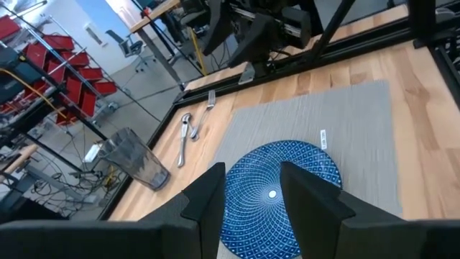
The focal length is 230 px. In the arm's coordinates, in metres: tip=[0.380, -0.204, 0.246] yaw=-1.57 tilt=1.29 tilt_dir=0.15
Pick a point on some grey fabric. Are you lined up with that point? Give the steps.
Grey fabric: at (347, 111)
Where the gripper would land if lowered straight down: below the image
Offset right in the image ≈ 0.114 m
Offset up in the image ≈ 0.304 m
Image right, in the arm's axes = (cos(yaw), sin(yaw)) = (cos(-1.57), sin(-1.57)) = (0.001, -1.000)
Image up, in the arm's axes = (-sin(yaw), cos(yaw)) = (1.000, 0.001)
Move = offset right × image right + offset up × image up = 0.114 × (0.001, -1.000) + 0.304 × (1.000, 0.001) = (0.304, -0.114) m
New position = tip + move = (0.380, -0.204) + (0.304, -0.114) = (0.684, -0.318) m
Length of the move = √(0.304² + (-0.114)²) = 0.325 m
Lined up (within 0.02 m)? 0.325 ≥ 0.02, so no
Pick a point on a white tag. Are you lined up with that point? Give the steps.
White tag: at (323, 130)
Where the gripper would land if lowered straight down: below the image
Offset right in the image ≈ 0.059 m
Offset up in the image ≈ 0.278 m
Image right, in the arm's axes = (cos(yaw), sin(yaw)) = (cos(-1.57), sin(-1.57)) = (0.001, -1.000)
Image up, in the arm's axes = (-sin(yaw), cos(yaw)) = (1.000, 0.001)
Move = offset right × image right + offset up × image up = 0.059 × (0.001, -1.000) + 0.278 × (1.000, 0.001) = (0.278, -0.059) m
New position = tip + move = (0.380, -0.204) + (0.278, -0.059) = (0.658, -0.263) m
Length of the move = √(0.278² + (-0.059)²) = 0.284 m
Lined up (within 0.02 m)? 0.284 ≥ 0.02, so no
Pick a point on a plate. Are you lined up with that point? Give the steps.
Plate: at (257, 237)
Where the gripper would land if lowered straight down: below the image
Offset right in the image ≈ -0.093 m
Offset up in the image ≈ 0.103 m
Image right, in the arm's axes = (cos(yaw), sin(yaw)) = (cos(-1.57), sin(-1.57)) = (0.001, -1.000)
Image up, in the arm's axes = (-sin(yaw), cos(yaw)) = (1.000, 0.001)
Move = offset right × image right + offset up × image up = -0.093 × (0.001, -1.000) + 0.103 × (1.000, 0.001) = (0.103, 0.093) m
New position = tip + move = (0.380, -0.204) + (0.103, 0.093) = (0.483, -0.111) m
Length of the move = √(0.103² + 0.093²) = 0.139 m
Lined up (within 0.02 m)? 0.139 ≥ 0.02, so no
